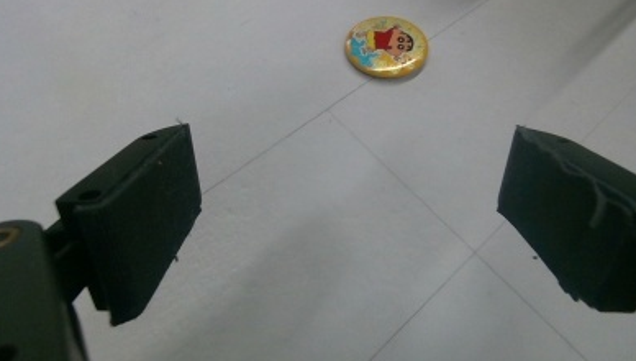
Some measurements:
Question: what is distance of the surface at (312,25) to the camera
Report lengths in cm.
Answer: 20.0 centimeters

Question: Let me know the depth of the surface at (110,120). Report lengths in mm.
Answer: 172 millimeters

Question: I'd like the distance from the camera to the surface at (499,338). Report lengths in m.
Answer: 0.129 meters

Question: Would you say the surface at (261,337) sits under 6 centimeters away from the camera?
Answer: no

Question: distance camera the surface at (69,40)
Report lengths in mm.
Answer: 195 millimeters

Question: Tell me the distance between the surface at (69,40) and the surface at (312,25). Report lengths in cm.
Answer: 13.3 centimeters

